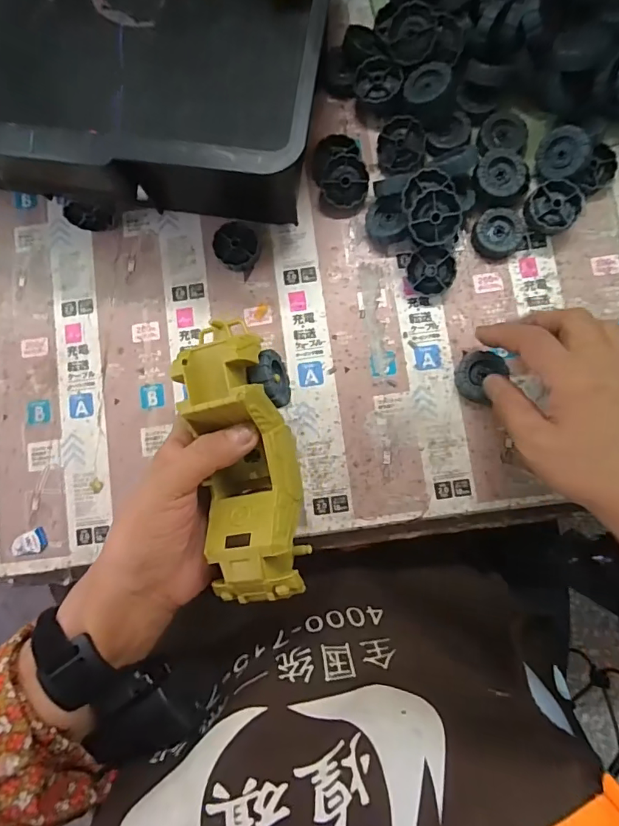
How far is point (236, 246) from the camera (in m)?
0.381
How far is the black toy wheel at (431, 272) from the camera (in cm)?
37.2
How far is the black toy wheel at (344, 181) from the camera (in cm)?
38.5
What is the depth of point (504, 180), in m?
0.359
